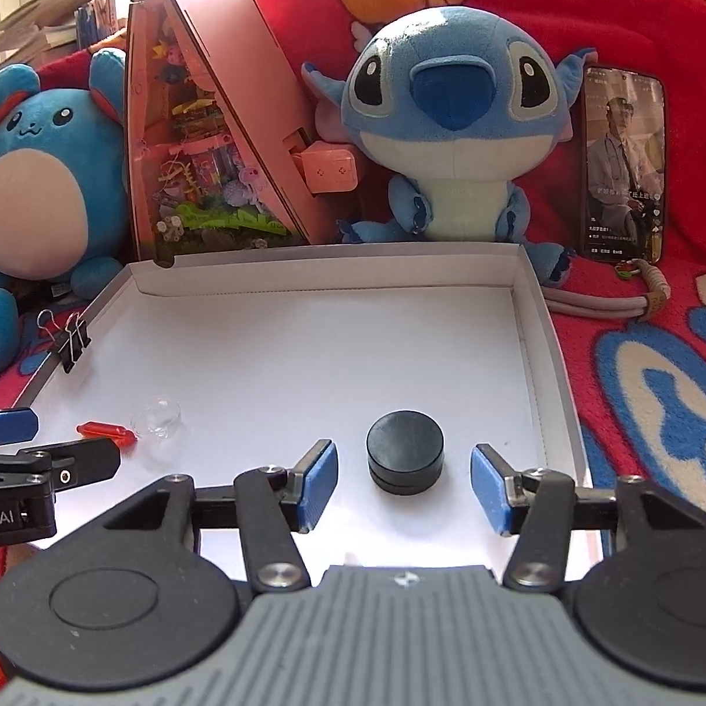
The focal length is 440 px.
Input: Using the black round puck as the origin, is the phone up or down along the image's vertical axis?
Output: Up.
Input: Going by the photo, to move the black round puck to where the phone is, would you go right or left?
Output: Right.
Input: Fingers open to 0.06 m. Is the black round puck narrow enough for them?
Output: Yes.
